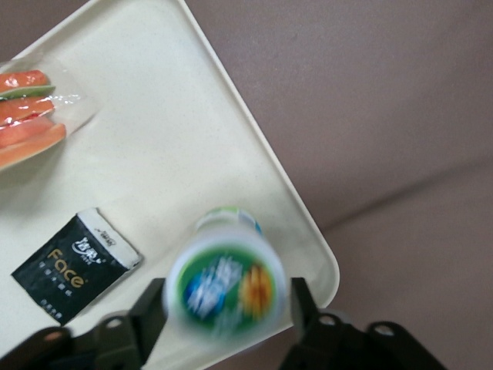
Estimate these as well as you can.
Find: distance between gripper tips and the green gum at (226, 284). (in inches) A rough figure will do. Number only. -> 1
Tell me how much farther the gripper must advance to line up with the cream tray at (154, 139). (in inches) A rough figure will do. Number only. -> 3
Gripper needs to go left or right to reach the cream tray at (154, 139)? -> left
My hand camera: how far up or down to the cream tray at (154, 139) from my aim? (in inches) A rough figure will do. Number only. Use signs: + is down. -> -3
